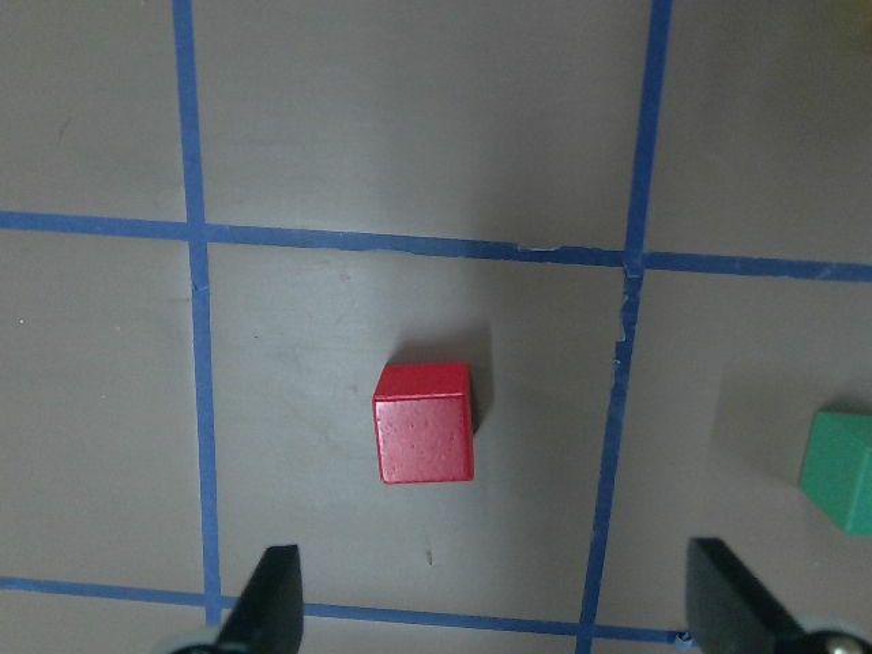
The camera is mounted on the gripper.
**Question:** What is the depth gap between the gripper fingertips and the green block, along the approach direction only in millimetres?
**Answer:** About 174 millimeters along the axis.

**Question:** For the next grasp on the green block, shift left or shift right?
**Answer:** The answer is right.

